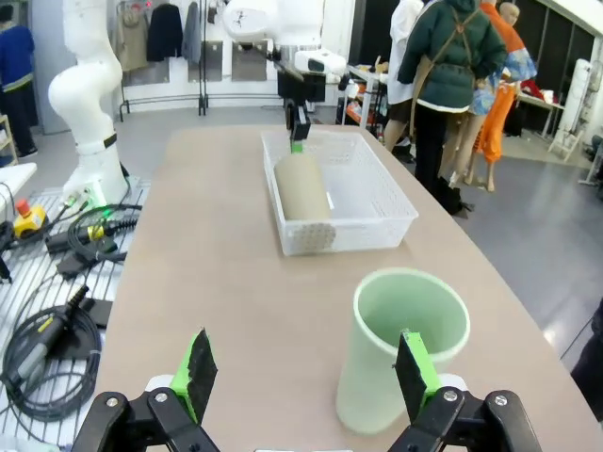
The distance between the camera and the mint cup near [371, 367] comes out to 0.223 meters.
Between the spot at [157, 143] and the spot at [62, 85], the one more in the foreground is the spot at [62, 85].
Measured in 3D, the distance from the spot at [325, 394] to the spot at [449, 357] is 0.178 meters.
